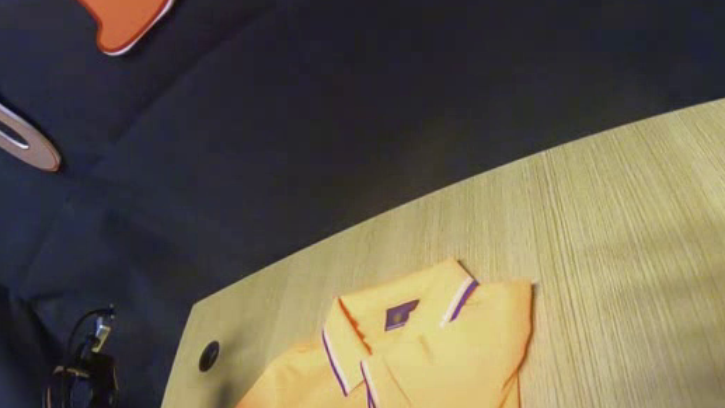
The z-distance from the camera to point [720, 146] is 31cm.
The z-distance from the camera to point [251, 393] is 48cm.
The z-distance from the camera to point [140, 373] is 82cm.
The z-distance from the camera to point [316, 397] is 40cm.
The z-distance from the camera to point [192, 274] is 75cm.
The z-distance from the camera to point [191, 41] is 40cm.
